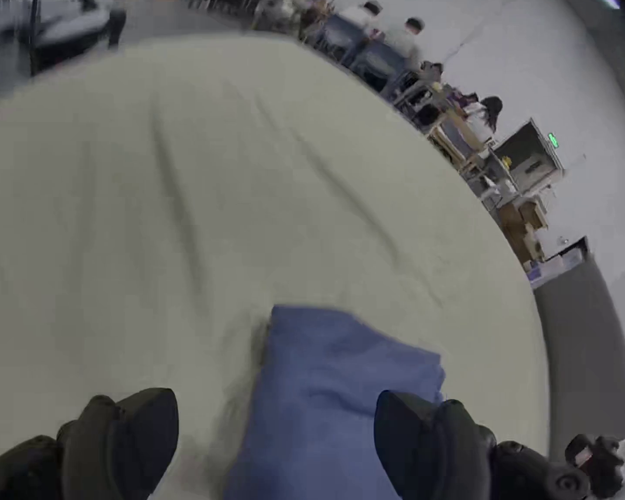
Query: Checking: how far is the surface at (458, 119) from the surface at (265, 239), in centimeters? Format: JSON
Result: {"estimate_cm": 275}
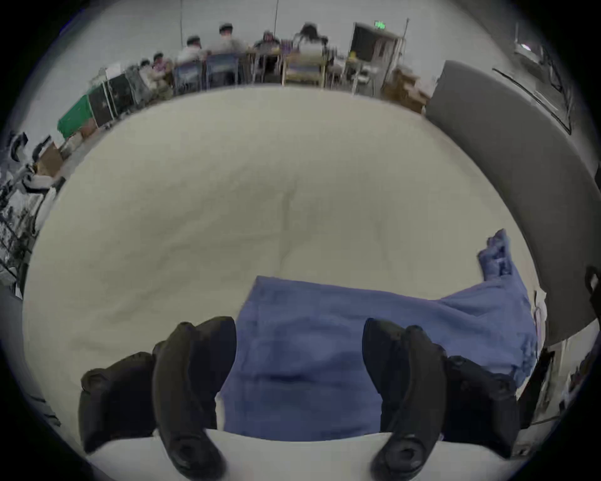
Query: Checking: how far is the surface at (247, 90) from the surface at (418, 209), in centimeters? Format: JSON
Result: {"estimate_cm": 88}
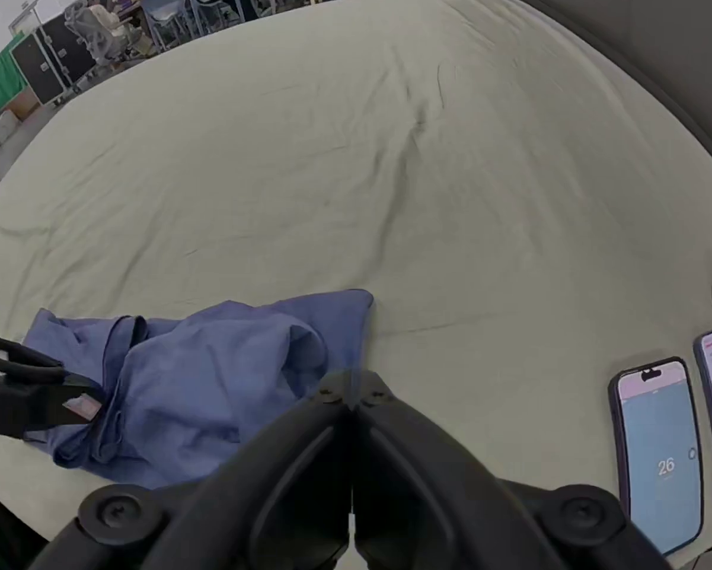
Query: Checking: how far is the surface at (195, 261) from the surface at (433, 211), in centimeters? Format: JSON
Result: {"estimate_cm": 26}
